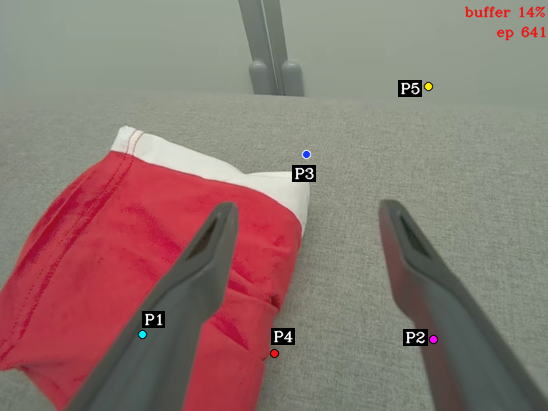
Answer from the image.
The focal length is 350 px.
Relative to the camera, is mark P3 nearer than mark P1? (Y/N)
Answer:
N
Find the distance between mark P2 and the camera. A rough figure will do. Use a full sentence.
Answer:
Relative to the camera, mark P2 sits at a depth of 3 inches.
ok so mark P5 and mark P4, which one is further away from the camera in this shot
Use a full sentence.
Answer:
When mark P5 and mark P4 are compared by camera distance, the farther is mark P5.
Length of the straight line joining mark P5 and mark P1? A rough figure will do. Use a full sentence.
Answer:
Measured point to point, mark P5 and mark P1 are 27 inches apart.
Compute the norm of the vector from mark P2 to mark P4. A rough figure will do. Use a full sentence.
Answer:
Taking depth into account, mark P2 and mark P4 are 6 inches apart.
